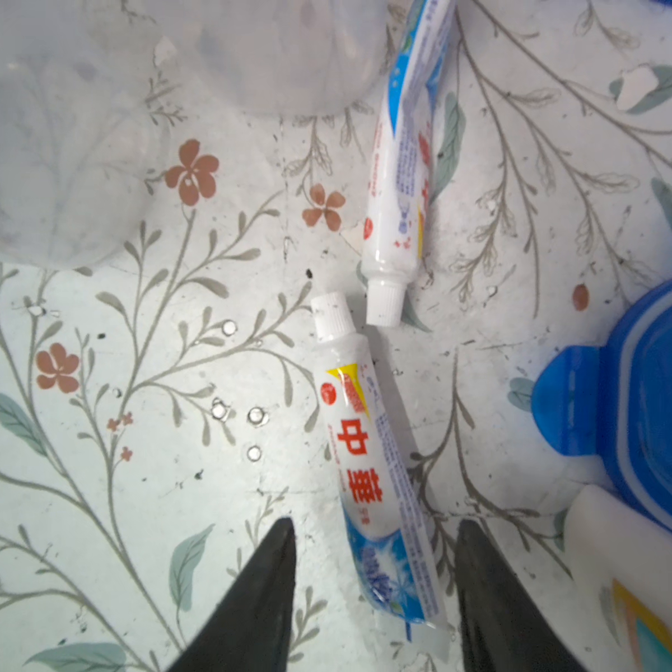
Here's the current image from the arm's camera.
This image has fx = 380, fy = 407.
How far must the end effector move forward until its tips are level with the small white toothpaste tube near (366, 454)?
approx. 2.0 centimetres
